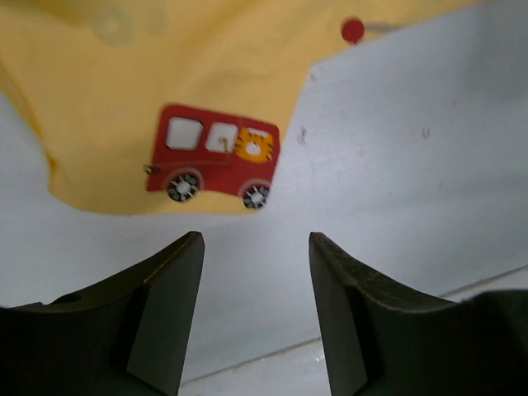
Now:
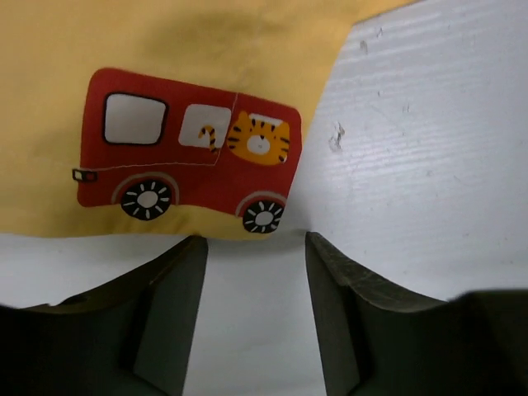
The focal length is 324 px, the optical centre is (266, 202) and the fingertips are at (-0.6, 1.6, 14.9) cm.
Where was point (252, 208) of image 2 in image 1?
[248, 190]
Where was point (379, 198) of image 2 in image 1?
[331, 172]
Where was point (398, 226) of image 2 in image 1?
[345, 190]
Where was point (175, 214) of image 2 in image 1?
[199, 197]
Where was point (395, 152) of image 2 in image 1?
[338, 142]
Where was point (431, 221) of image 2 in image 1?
[366, 185]
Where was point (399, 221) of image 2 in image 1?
[345, 187]
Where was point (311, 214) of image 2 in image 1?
[288, 189]
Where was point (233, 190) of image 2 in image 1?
[236, 179]
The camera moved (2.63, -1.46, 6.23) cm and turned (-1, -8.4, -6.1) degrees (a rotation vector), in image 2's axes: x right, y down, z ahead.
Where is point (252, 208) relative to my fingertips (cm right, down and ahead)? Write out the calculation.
In image 1: (248, 190)
Lens distortion: small
With the camera's turn undone = (248, 190) rotated by (1, 8.4, 6.1) degrees = (297, 185)
Parallax in x = 297 − 252 = 45 px
Pixels from centre = 297 − 266 = 31 px
Depth = (focal length × move right − pixels from centre × move ahead) ÷ parallax = (324 × 2.63 − 31 × 6.23) ÷ 45 = (852.12 − 193.13) ÷ 45 = 658.99 ÷ 45 = 14.6 cm
Right of the camera = (x − centre x) × depth ÷ focal length = (252 − 266) × 14.6 ÷ 324 = -0.6 cm
Down from the camera = (y − centre y) × depth ÷ focal length = (208 − 202) × 14.6 ÷ 324 = 0.3 cm
From the fingertips = (right, down, depth) − fingertips = (-0.6, 0.3, 14.6) − (-0.6, 1.6, 14.9) = (0.0, -1.3, -0.3) cm
If I closed now, would that point be between the fingertips? maybe
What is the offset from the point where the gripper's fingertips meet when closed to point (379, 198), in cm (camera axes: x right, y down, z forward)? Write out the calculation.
In image 1: (331, 172)
Lens distortion: small
With the camera's turn undone = (331, 172) rotated by (1, 8.4, 6.1) degrees = (386, 175)
Parallax in y = 175 − 198 = -23 px
Pixels from centre = 175 − 202 = -27 px
Depth = (focal length × move down − pixels from centre × move ahead) ÷ parallax = (324 × (-1.46) − (-27) × 6.23) ÷ (-23) = (-473.04 − (-168.21)) ÷ (-23) = -304.83 ÷ (-23) = 13.3 cm
Right of the camera = (x − centre x) × depth ÷ focal length = (379 − 266) × 13.3 ÷ 324 = 4.6 cm
Down from the camera = (y − centre y) × depth ÷ focal length = (198 − 202) × 13.3 ÷ 324 = -0.2 cm
From the fingertips = (right, down, depth) − fingertips = (4.6, -0.2, 13.3) − (-0.6, 1.6, 14.9) = (5.2, -1.8, -1.6) cm
If I closed now, would that point be between the fingertips? no
